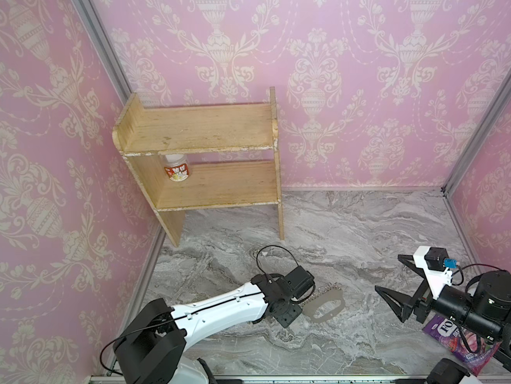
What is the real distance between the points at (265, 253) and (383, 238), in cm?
44.0
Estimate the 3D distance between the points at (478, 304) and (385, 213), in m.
0.72
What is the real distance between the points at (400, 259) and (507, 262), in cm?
55.4
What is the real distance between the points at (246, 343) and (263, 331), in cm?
5.7
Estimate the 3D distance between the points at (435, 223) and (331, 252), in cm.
43.6
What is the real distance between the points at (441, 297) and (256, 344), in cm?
54.0
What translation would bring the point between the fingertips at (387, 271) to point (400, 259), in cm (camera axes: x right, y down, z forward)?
3.5, -2.3, 1.9
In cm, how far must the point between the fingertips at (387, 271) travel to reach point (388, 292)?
6.5
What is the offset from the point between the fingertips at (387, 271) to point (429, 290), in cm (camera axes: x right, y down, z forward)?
4.8, 1.8, -8.5
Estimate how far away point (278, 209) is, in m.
0.94
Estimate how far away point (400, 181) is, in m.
1.25
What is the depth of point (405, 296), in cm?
51.5
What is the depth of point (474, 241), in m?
1.10
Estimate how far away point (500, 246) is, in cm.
96.3
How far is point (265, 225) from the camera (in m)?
1.12
